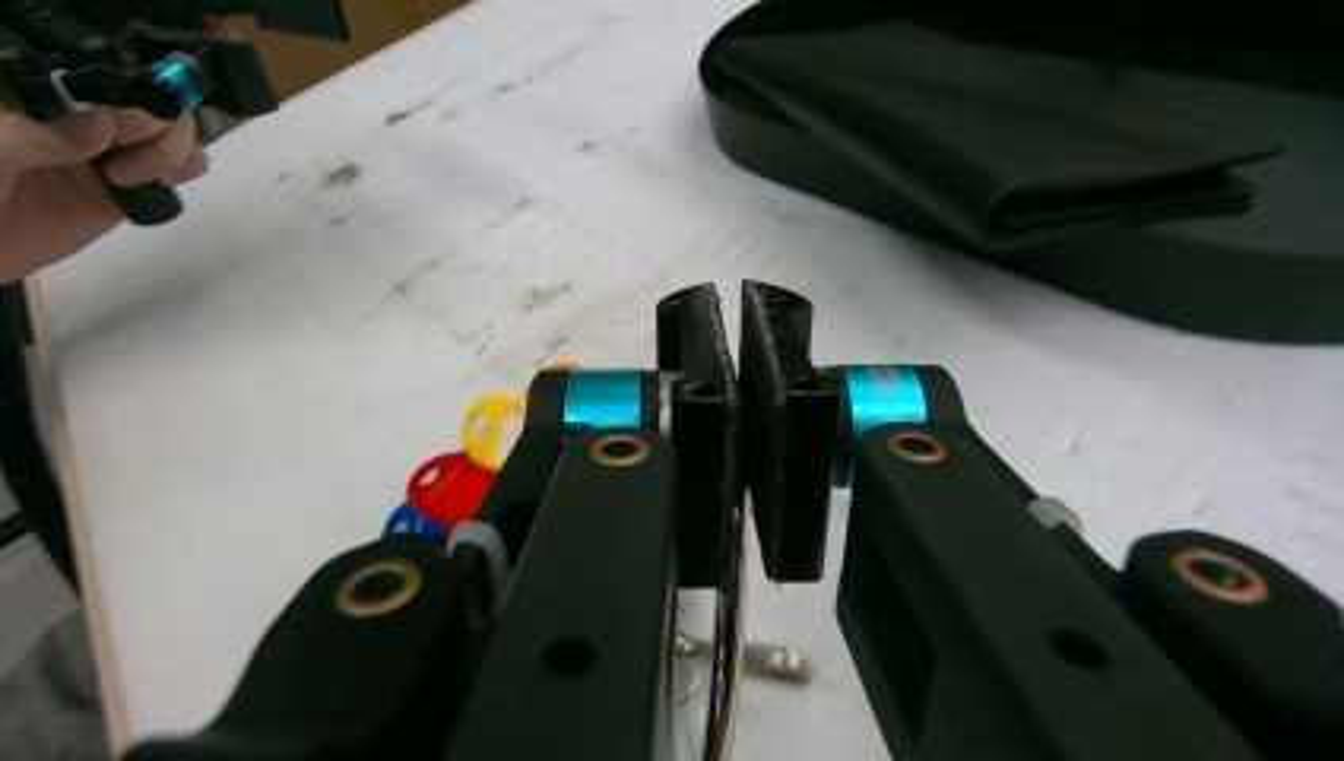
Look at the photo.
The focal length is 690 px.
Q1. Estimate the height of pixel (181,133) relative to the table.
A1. 7.6 cm

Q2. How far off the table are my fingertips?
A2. 7.2 cm

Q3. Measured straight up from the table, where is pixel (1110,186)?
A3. 4.2 cm

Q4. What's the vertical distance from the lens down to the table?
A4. 15.9 cm

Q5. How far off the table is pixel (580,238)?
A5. 0.0 cm

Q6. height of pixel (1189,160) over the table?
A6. 4.0 cm

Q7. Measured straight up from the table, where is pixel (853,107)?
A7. 4.5 cm

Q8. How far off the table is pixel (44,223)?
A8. 6.2 cm

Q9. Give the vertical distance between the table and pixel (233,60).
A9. 10.3 cm

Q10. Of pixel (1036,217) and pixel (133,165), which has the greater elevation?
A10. Pixel (133,165)

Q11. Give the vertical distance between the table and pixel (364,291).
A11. 0.0 cm

